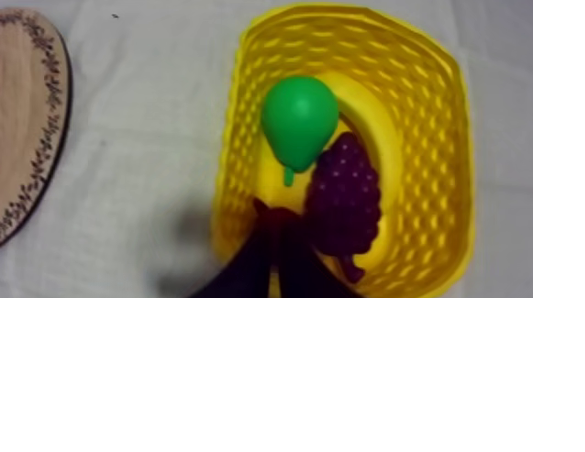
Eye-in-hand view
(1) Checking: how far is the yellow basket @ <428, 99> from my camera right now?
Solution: 286 mm.
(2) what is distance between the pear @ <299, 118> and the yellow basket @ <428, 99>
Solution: 118 mm.
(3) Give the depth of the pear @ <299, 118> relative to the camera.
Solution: 274 mm.
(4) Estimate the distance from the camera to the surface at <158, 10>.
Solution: 363 mm.
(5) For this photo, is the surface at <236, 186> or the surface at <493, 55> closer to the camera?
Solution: The surface at <236, 186>.
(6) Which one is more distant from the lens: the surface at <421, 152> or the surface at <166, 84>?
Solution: The surface at <166, 84>.
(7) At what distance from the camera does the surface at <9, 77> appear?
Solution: 329 mm.
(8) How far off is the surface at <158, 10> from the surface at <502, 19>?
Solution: 458 mm.
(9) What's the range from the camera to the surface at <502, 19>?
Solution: 402 mm.
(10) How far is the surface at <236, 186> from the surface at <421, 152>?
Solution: 165 mm.
